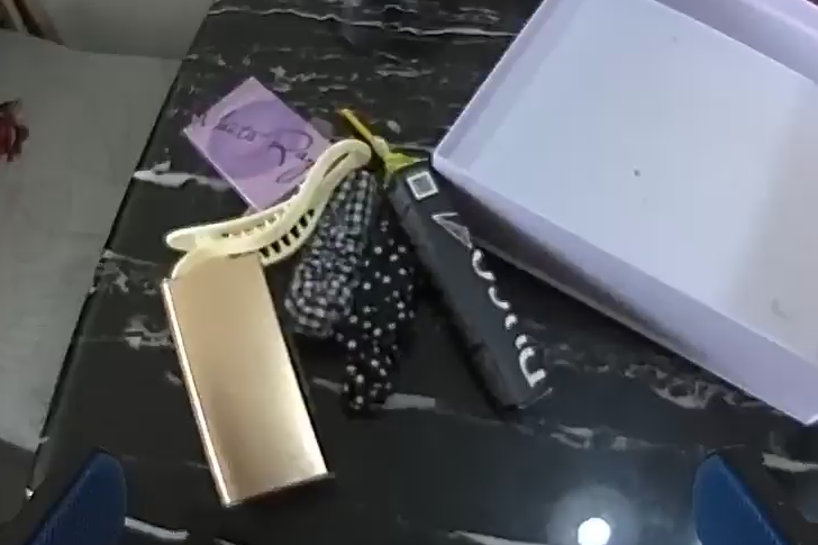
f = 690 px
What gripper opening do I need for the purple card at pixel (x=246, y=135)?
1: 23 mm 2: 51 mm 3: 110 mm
2
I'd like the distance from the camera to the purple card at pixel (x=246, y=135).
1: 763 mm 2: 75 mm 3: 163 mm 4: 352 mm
4
